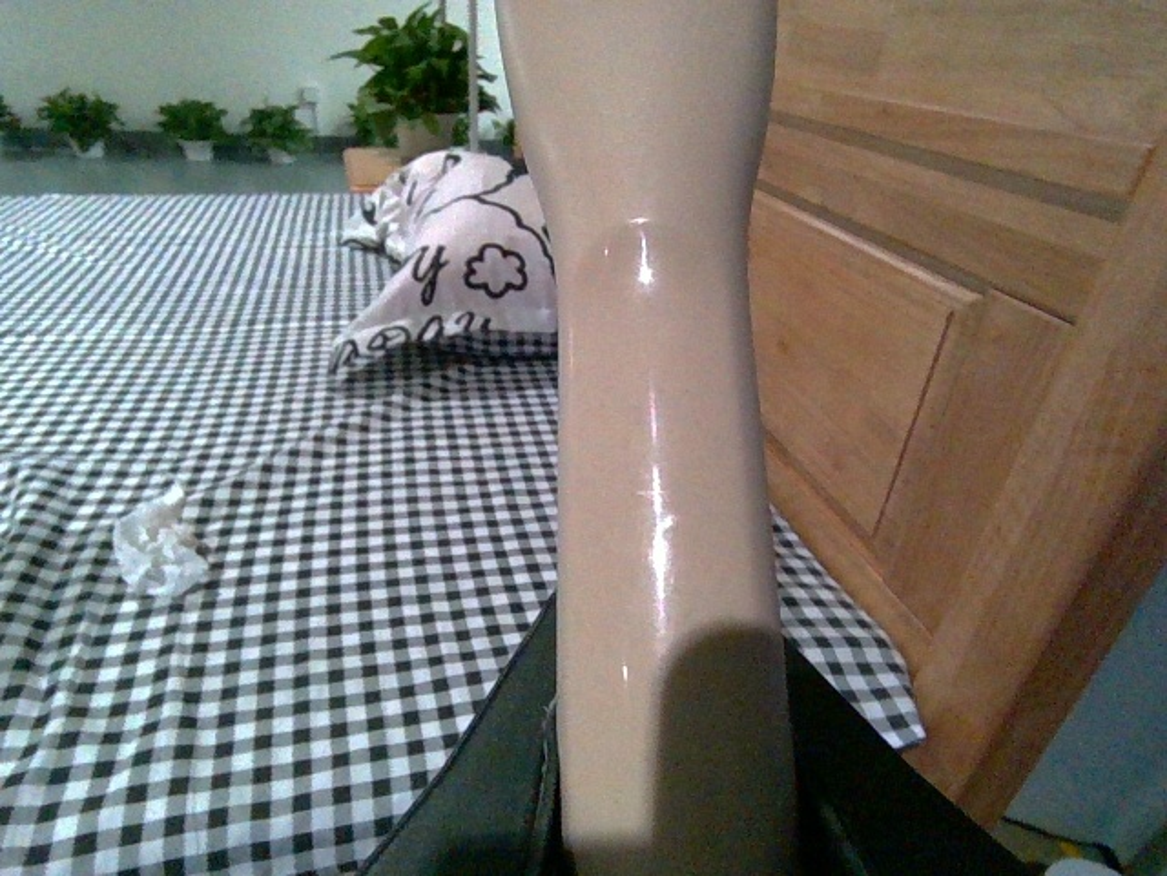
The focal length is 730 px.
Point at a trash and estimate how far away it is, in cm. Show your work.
Location: (155, 546)
Edges: (143, 505), (173, 595)
Size in pixels = sqrt((173 - 143)^2 + (595 - 505)^2) = 95 px
Physical size ≈ 7.1 cm
Distance from the camera = focal length * physical size / size in pixels = 730 * 7.1 / 95 = 54.6 cm
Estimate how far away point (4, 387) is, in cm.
72.6
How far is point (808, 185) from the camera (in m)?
0.58
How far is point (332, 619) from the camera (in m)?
0.50
